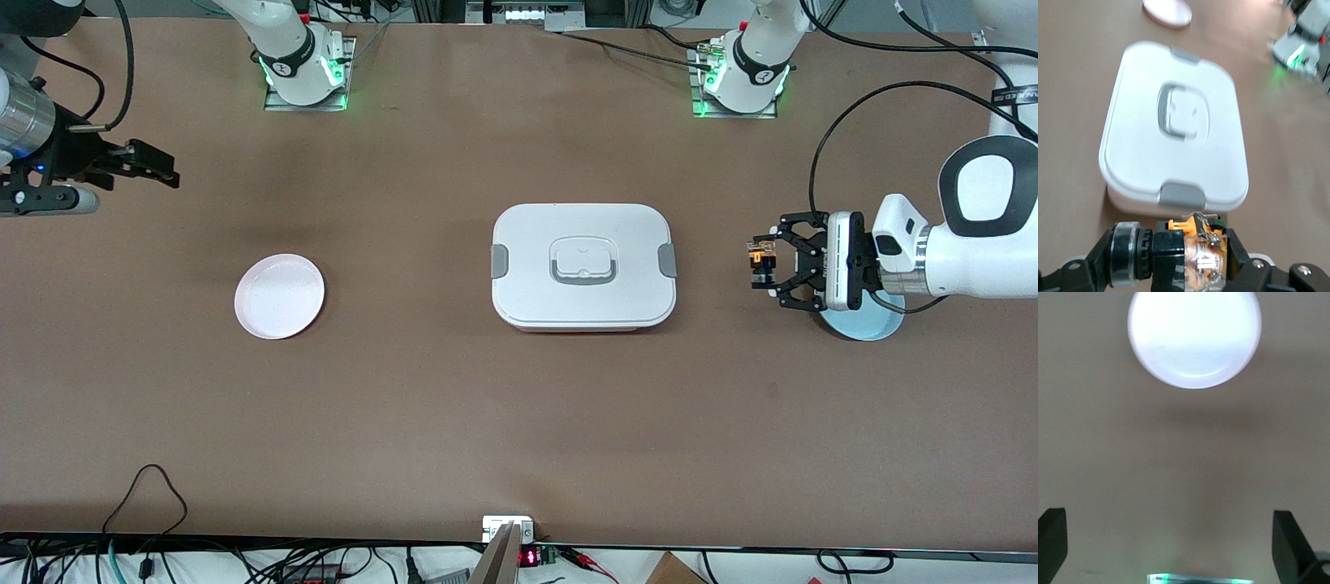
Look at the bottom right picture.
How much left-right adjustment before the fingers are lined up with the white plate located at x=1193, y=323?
1.2 cm to the right

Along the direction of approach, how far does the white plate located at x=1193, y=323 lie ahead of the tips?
36.8 cm

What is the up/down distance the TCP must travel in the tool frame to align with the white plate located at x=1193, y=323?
11.7 cm up

